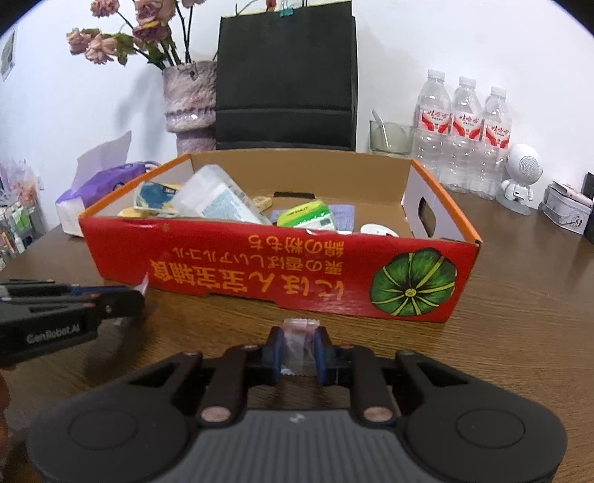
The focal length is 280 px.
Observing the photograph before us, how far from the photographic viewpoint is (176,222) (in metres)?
0.175

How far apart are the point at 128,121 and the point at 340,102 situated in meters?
0.668

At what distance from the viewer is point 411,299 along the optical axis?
17.9cm

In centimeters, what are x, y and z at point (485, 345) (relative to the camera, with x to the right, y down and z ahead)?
(14.2, 5.9, 16.8)

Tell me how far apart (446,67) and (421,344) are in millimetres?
518

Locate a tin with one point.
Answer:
[568,207]

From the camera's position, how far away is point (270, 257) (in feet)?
0.579

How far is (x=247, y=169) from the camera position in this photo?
0.379m

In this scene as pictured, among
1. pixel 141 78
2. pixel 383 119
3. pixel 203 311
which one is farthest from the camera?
pixel 141 78

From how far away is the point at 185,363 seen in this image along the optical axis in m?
0.079

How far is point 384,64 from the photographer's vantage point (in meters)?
0.407

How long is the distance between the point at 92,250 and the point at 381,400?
0.270m

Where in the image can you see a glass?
(390,137)

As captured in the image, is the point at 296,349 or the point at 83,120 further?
the point at 83,120

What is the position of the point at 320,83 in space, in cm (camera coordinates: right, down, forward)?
(3.6, -29.8, 37.3)

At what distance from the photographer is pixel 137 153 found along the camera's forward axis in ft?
2.280

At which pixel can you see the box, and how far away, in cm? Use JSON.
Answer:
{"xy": [259, 260], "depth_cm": 18.0}

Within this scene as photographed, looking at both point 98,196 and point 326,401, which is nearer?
point 326,401

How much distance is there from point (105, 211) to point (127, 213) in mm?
27

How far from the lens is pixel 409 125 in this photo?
0.462 meters
